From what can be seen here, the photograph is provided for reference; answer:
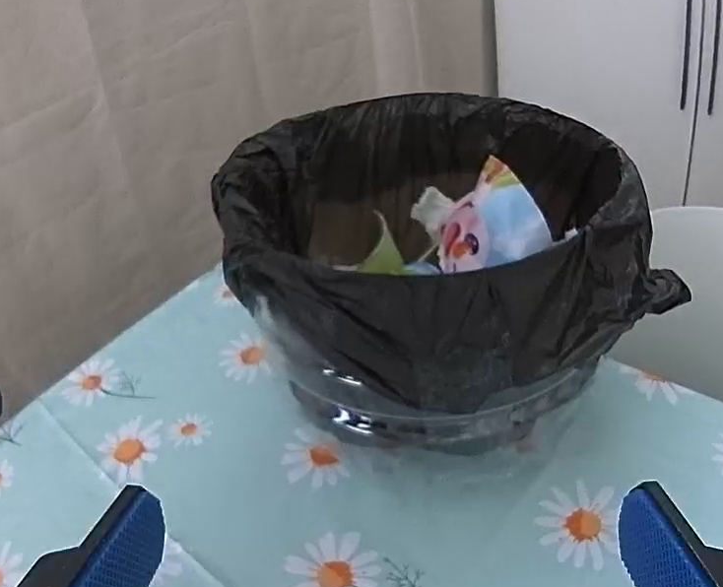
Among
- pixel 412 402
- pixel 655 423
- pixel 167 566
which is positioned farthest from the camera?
pixel 655 423

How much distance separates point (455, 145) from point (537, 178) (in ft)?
0.23

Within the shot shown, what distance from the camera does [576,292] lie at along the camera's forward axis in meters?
0.27

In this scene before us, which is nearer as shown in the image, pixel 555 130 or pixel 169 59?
pixel 555 130

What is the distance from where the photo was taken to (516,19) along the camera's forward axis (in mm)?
1291

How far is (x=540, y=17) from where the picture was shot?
125.3 cm

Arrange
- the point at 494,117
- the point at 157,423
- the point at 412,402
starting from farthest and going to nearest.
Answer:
1. the point at 157,423
2. the point at 494,117
3. the point at 412,402

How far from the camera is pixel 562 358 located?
288mm

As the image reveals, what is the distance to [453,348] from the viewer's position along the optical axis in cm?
27.7

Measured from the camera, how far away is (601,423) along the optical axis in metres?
0.40

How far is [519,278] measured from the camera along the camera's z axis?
260mm

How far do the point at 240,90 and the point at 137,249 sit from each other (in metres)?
0.28

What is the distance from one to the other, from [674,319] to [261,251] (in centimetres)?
40.8

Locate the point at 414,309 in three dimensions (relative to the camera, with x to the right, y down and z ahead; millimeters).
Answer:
(23, 7, 267)

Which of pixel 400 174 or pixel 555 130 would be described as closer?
pixel 555 130

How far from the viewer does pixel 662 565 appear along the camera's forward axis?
8.7 centimetres

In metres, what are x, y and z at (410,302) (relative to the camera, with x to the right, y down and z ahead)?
(0.021, 0.004, 0.266)

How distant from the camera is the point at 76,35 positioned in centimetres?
61.9

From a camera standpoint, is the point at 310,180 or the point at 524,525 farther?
the point at 310,180

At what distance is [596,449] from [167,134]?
0.66 m

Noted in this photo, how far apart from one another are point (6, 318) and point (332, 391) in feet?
1.75

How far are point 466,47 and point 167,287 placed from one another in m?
0.88

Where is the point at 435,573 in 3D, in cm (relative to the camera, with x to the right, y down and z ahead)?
(4.3, 16.5, 32.9)
